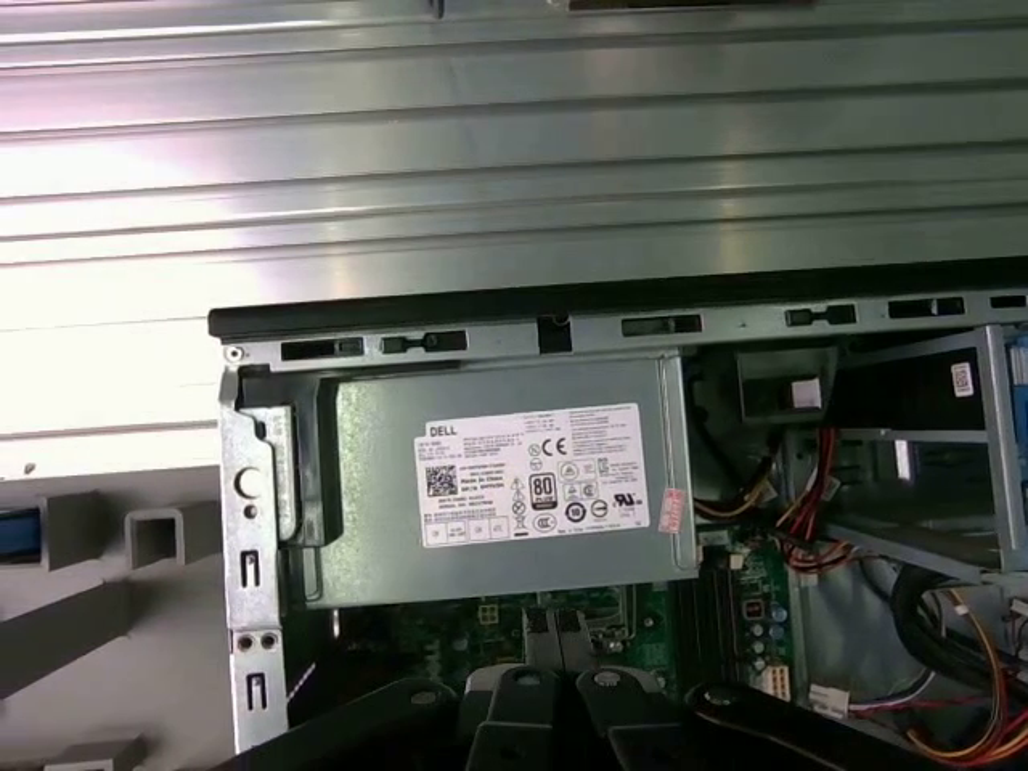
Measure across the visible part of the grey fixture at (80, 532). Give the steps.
Real size ≈ 3.7 cm
Edges: (76, 493), (83, 560)
Apparent size = √((83 - 76)² + (560 - 493)²) = 67 px
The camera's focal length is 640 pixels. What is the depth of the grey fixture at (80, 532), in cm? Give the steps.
Distance = focal length · real size / apparent size = 640 · 3.7 / 67 = 35.3 cm
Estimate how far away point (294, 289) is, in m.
0.376
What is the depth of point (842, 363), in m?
0.315
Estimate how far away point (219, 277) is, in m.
0.375
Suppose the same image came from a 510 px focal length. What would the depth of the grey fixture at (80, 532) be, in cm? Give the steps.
Distance = focal length · real size / apparent size = 510 · 3.7 / 67 = 28.2 cm
